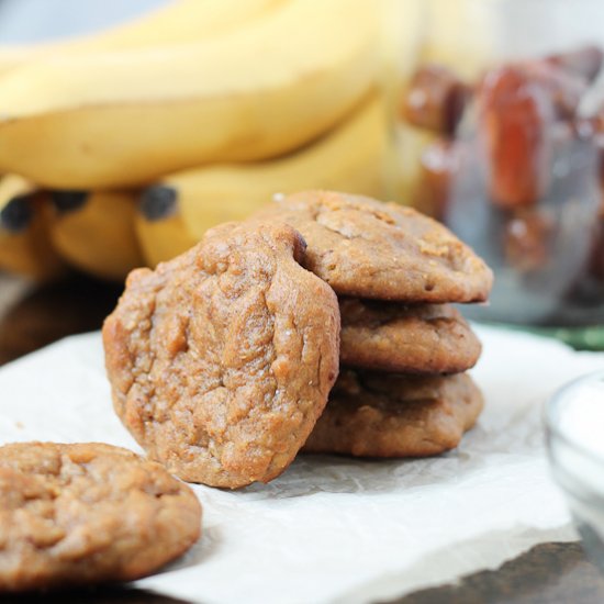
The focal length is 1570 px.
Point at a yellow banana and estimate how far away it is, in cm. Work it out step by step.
Location: (283, 174)
Edge pixels: (147, 198), (384, 141)
Apparent size = √((384 - 147)² + (198 - 141)²) = 244 px
Physical size ≈ 8.9 cm
Distance from the camera = focal length · physical size / apparent size = 1570 · 8.9 / 244 = 57.3 cm
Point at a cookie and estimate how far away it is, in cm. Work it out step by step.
Location: (224, 355)
Edge pixels: (185, 478), (266, 225)
Apparent size = √((266 - 185)² + (478 - 225)²) = 266 px
Physical size ≈ 6.1 cm
Distance from the camera = focal length · physical size / apparent size = 1570 · 6.1 / 266 = 36.0 cm
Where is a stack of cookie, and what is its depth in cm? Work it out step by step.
Location: (284, 346)
Edge pixels: (113, 382), (485, 297)
Apparent size = √((485 - 113)² + (382 - 297)²) = 382 px
Physical size ≈ 8.9 cm
Distance from the camera = focal length · physical size / apparent size = 1570 · 8.9 / 382 = 36.6 cm
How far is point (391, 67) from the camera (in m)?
0.59
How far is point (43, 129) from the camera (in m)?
0.49
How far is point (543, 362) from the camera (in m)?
0.47
